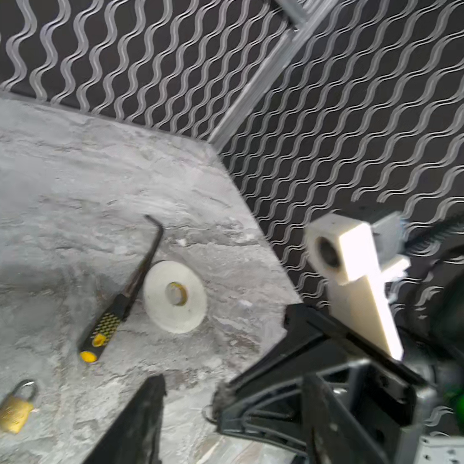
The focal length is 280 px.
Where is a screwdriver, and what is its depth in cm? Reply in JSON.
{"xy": [118, 310], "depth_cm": 37.9}
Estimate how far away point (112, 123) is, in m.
0.627
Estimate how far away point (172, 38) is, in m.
0.603
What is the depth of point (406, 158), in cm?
59.3
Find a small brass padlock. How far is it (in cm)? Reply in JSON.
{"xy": [9, 420], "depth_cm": 26.6}
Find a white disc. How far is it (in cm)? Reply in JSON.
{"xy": [174, 294], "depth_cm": 47.7}
